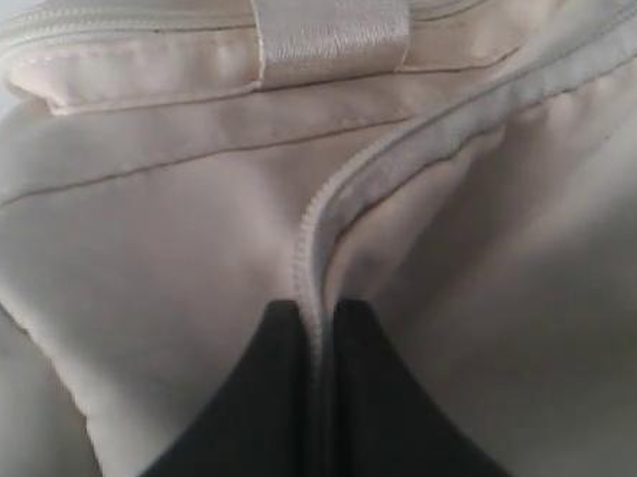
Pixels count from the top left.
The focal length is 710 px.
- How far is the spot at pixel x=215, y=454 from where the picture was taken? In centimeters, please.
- 7.6 centimetres
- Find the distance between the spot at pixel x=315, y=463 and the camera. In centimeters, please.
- 10.3 centimetres
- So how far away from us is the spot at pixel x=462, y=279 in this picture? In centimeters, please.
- 18.0 centimetres
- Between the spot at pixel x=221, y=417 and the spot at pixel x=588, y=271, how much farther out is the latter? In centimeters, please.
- 10.0 centimetres
